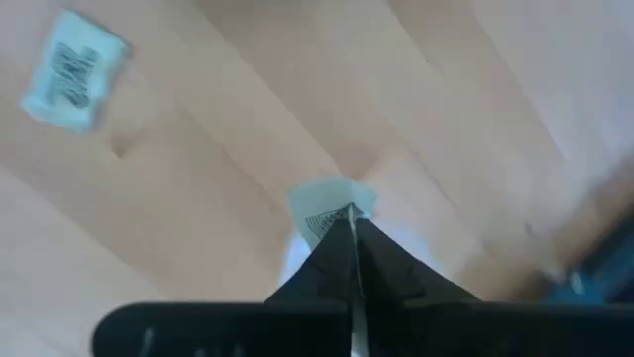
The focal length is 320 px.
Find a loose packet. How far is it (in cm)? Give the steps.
Pixel: (74, 71)
Edges: (50, 123), (98, 23)
Size in the image = sqrt((98 - 50)^2 + (123 - 23)^2) = 111 px
Actual size ≈ 6.2 cm
Depth = focal length * actual size / size in the image = 320 * 6.2 / 111 = 17.9 cm
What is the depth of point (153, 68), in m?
0.183
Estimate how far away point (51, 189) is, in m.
0.186
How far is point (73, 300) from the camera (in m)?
0.201
